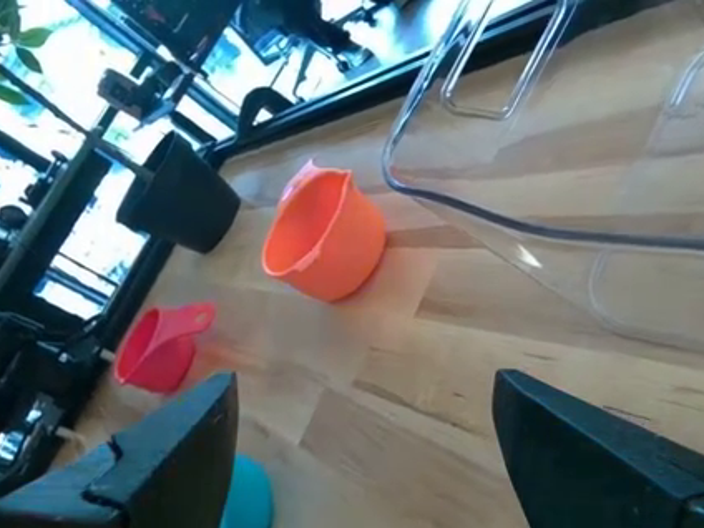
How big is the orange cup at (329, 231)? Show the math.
Actual span ≈ 7.4 cm
Edge pixels: (303, 290), (353, 180)
Apparent span = √((353 − 303)² + (290 − 180)²) = 121 px
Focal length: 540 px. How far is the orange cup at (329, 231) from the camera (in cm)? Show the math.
Depth = focal length × actual span / apparent span = 540 × 7.4 / 121 = 33.0 cm
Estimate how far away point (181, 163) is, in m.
0.56
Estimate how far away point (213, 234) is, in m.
0.60
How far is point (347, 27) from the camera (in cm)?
348.0
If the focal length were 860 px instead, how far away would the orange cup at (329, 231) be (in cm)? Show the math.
Depth = focal length × actual span / apparent span = 860 × 7.4 / 121 = 52.6 cm
